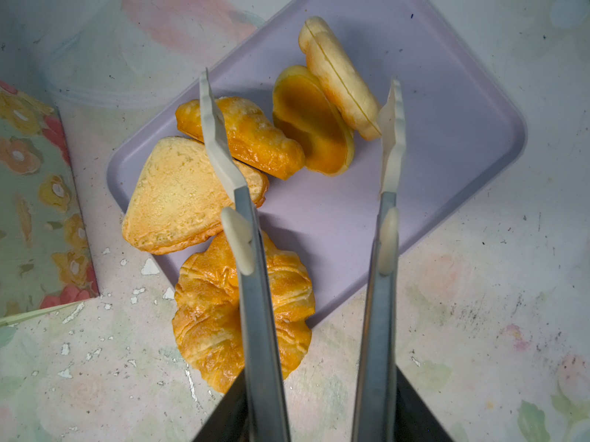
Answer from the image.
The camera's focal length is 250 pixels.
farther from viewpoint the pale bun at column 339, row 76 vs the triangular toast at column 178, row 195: The triangular toast.
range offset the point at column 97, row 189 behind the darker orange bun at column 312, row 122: 0.08 m.
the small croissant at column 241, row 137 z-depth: 0.21 m.
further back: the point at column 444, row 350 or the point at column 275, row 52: The point at column 275, row 52.
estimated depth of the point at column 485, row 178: 0.24 m.
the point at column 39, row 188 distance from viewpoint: 0.26 m.
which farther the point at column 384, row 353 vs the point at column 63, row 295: The point at column 63, row 295.
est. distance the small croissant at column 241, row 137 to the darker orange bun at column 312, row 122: 0.06 m.
